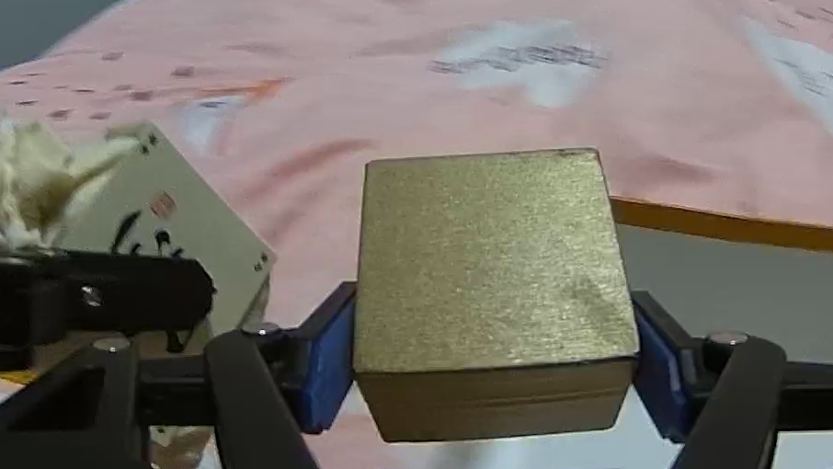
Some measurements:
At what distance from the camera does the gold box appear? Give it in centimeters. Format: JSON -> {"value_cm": 13.0}
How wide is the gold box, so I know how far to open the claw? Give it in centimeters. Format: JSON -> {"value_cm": 5.1}
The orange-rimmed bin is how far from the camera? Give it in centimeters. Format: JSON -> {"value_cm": 33.4}
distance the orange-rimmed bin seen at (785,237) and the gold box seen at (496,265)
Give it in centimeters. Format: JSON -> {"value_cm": 25.5}
